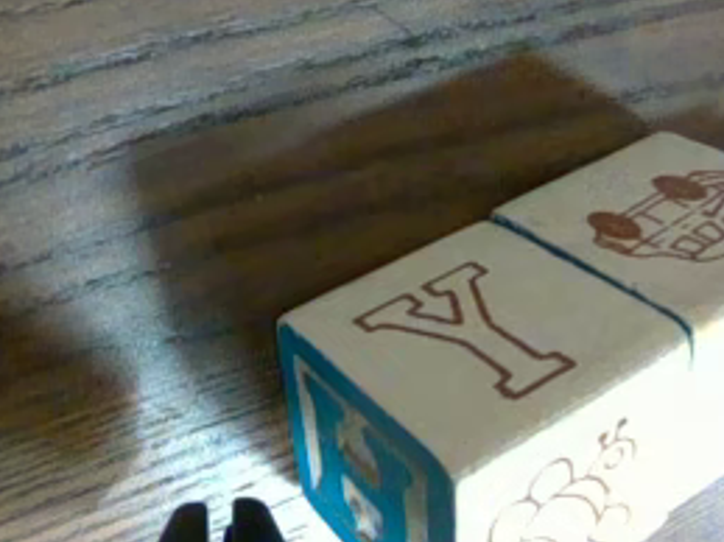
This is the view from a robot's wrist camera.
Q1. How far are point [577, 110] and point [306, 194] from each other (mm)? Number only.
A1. 40

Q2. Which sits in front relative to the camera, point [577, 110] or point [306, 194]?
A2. point [306, 194]

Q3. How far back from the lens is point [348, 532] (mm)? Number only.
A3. 106

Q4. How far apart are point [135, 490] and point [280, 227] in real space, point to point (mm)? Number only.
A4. 34

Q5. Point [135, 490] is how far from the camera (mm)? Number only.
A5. 101

